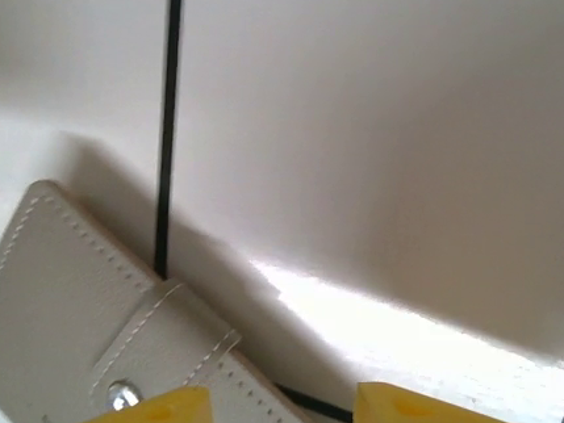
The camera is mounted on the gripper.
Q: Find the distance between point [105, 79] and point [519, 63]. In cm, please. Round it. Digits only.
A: 9
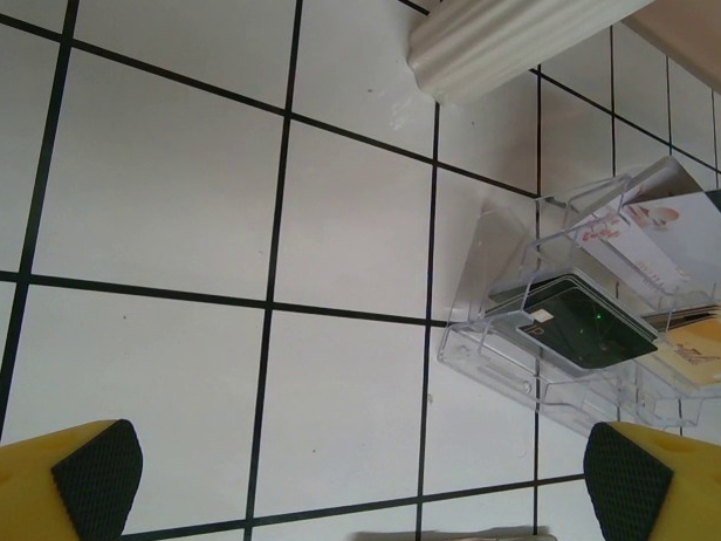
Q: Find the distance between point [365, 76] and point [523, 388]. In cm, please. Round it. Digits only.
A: 22
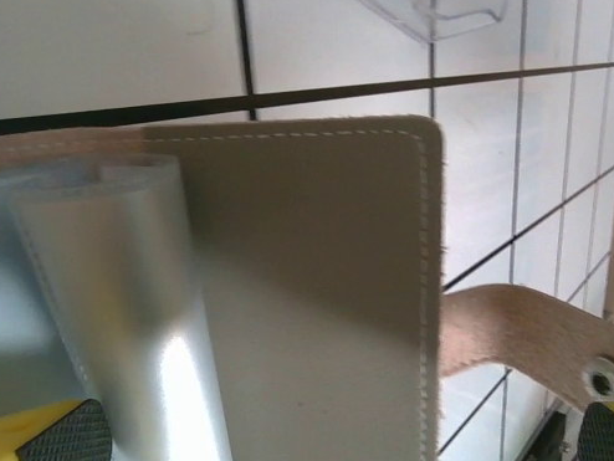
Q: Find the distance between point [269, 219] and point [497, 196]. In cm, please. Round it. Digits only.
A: 22
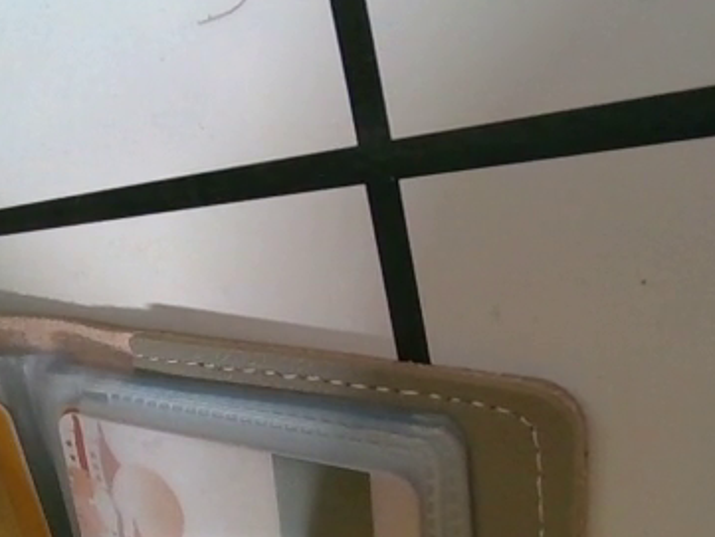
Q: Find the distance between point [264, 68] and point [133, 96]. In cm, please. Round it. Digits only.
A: 2
